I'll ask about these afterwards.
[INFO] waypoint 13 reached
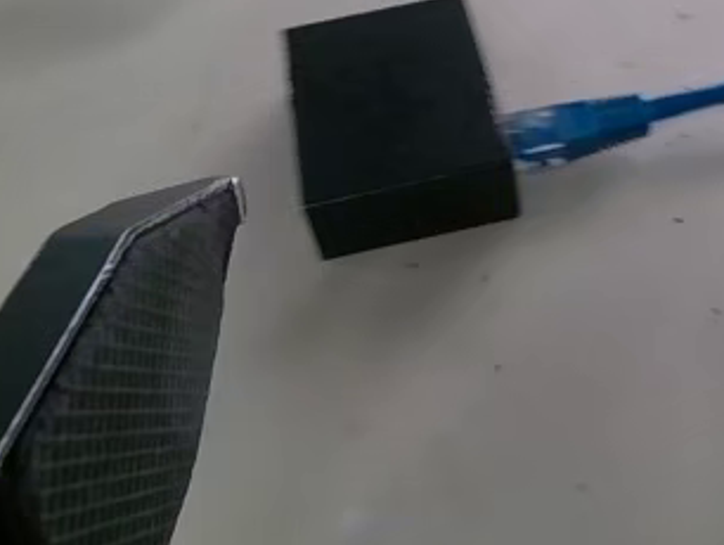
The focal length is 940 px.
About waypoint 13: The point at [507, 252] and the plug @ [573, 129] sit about 3.0 cm from each other.
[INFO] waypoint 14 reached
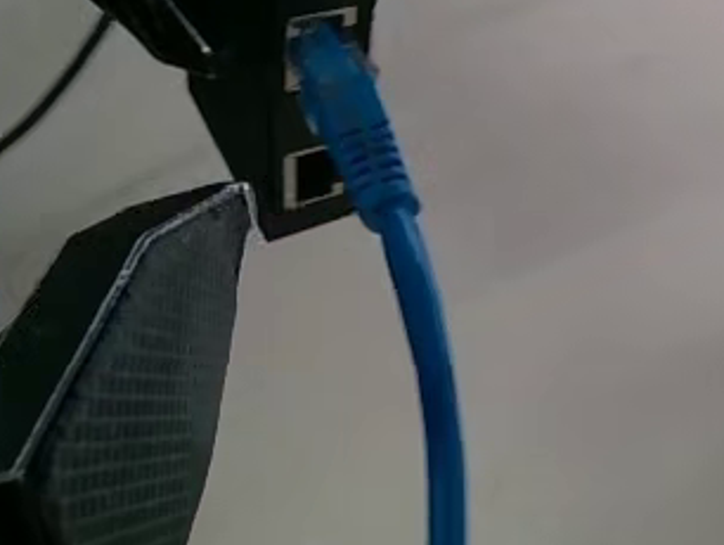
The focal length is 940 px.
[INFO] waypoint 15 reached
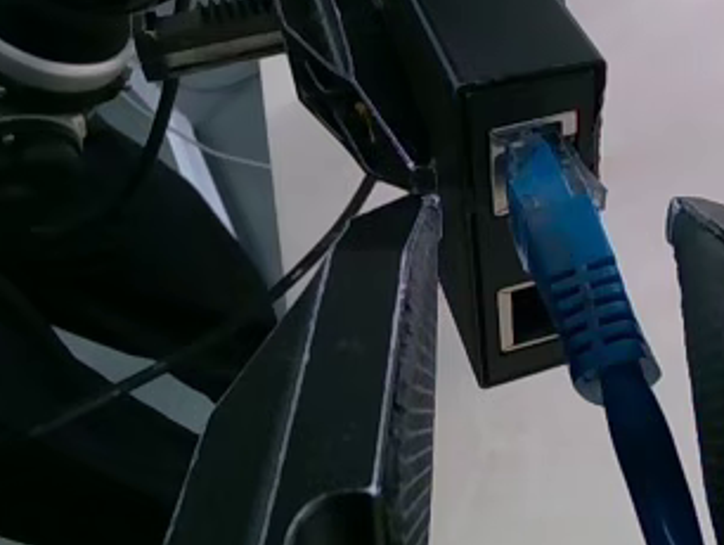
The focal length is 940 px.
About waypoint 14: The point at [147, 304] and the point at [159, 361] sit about 0.5 cm from each other.
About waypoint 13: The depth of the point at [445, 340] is 18.3 cm.
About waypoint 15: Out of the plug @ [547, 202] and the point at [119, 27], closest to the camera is the plug @ [547, 202].
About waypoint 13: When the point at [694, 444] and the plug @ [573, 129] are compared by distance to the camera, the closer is the point at [694, 444].
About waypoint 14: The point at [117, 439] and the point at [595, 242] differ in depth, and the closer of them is the point at [117, 439].
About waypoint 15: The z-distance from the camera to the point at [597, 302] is 9.8 cm.
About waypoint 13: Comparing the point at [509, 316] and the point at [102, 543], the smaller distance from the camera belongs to the point at [102, 543].
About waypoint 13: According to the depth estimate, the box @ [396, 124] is 19.3 cm from the camera.
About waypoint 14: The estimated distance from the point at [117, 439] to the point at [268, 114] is 8.3 cm.
